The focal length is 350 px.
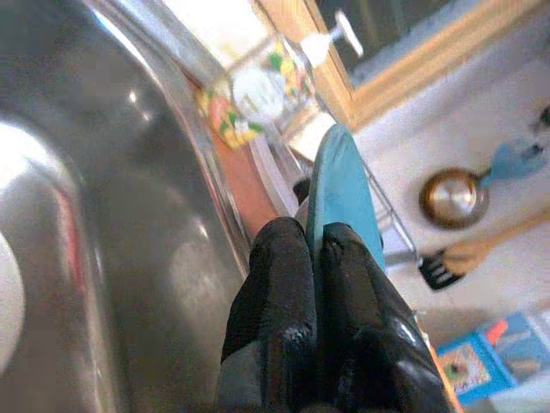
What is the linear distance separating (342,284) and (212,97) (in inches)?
13.80

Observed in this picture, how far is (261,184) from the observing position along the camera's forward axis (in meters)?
0.45

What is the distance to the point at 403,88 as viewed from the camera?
726mm

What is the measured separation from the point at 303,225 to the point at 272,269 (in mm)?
42

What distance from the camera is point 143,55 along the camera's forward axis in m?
0.32

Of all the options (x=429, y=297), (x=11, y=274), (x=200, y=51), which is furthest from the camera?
(x=429, y=297)

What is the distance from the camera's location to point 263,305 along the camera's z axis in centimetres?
6.2

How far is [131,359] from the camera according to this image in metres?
0.28

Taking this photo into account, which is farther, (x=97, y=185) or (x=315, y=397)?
(x=97, y=185)

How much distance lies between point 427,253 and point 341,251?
813 mm

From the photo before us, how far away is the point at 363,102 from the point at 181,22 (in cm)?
45.7

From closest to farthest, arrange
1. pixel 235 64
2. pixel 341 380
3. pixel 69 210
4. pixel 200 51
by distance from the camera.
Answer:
pixel 341 380 < pixel 69 210 < pixel 235 64 < pixel 200 51

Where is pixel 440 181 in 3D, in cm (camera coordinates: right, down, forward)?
(38.1, -5.6, 80.5)

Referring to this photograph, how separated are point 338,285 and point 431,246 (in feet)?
2.71

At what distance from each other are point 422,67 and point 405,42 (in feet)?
0.20

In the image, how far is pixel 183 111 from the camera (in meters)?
0.33

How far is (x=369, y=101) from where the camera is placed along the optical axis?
2.453ft

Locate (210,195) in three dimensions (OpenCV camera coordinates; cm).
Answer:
(-5.6, -0.9, 29.7)

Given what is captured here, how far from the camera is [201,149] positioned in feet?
1.06

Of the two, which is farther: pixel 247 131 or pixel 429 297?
pixel 429 297

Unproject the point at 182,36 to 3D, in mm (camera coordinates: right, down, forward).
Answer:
(-111, -200, 407)

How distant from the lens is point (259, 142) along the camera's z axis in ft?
1.57

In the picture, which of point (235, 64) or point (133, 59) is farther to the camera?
point (235, 64)
